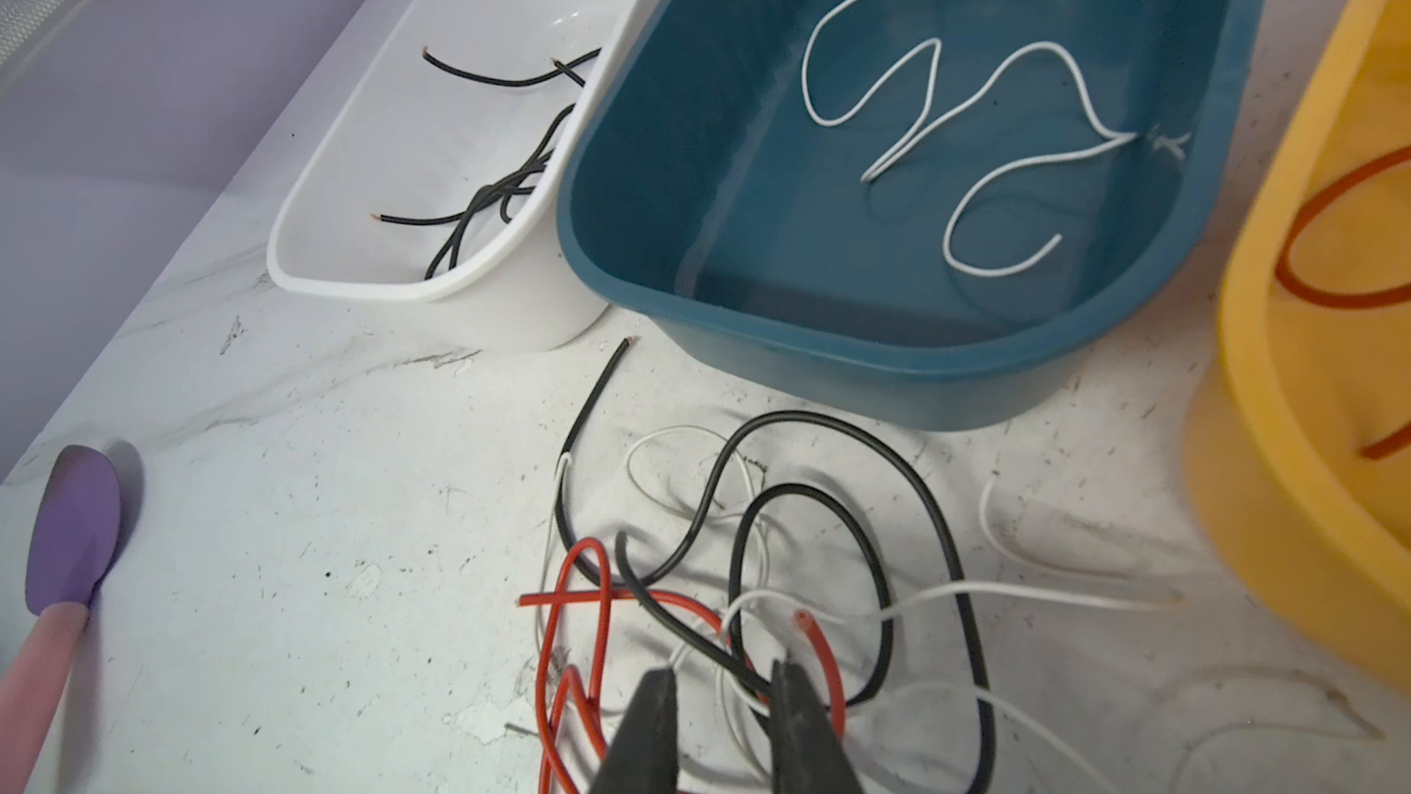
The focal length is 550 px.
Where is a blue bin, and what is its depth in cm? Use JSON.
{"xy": [728, 230], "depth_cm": 22.3}
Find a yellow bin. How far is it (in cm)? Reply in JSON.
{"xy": [1321, 564], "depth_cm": 8.3}
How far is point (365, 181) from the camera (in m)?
0.27
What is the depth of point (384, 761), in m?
0.19
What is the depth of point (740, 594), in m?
0.16
